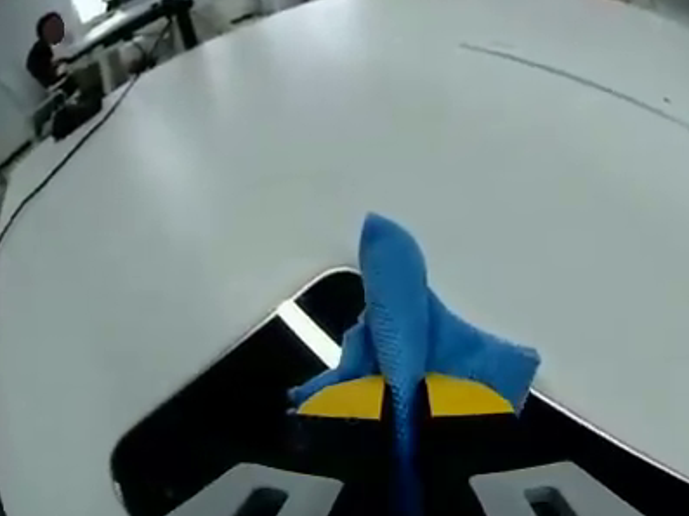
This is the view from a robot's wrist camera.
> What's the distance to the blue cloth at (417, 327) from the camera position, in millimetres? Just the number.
120
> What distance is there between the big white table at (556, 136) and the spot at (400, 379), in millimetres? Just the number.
212
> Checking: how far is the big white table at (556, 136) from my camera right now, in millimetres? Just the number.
218
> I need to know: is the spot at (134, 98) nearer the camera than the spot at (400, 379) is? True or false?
False.
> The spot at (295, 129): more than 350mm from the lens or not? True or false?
False.
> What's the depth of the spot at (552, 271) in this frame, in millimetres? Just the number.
155
